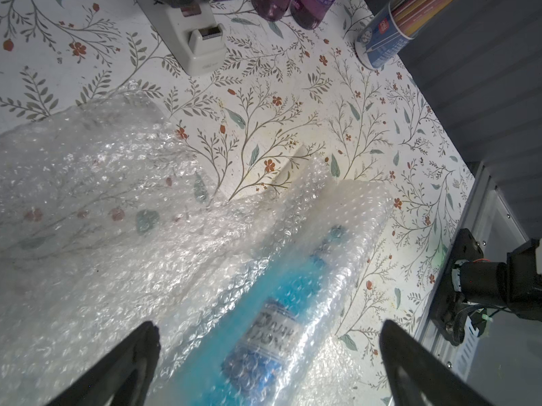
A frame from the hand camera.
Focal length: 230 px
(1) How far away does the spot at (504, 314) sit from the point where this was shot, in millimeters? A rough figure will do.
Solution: 456
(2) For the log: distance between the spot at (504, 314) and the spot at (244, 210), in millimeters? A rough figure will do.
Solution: 564
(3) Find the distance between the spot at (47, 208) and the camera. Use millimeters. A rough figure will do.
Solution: 178
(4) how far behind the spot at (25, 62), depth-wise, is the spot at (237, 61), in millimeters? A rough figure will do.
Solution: 99
